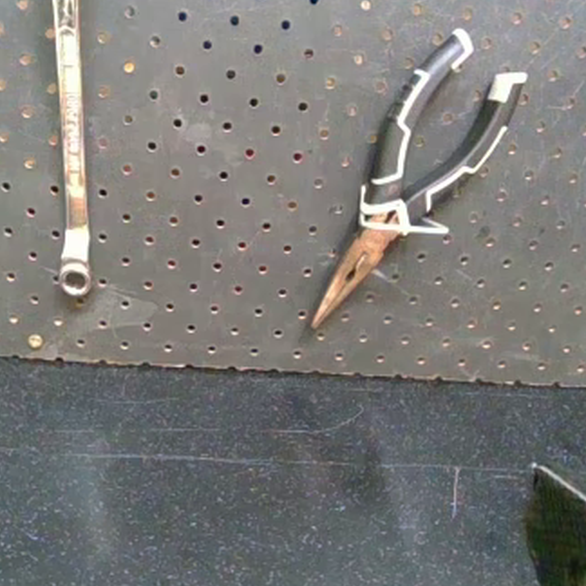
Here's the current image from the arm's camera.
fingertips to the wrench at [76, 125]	24.8 centimeters
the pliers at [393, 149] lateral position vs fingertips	Right 7.1 centimeters
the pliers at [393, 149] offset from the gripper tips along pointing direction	24.3 centimeters
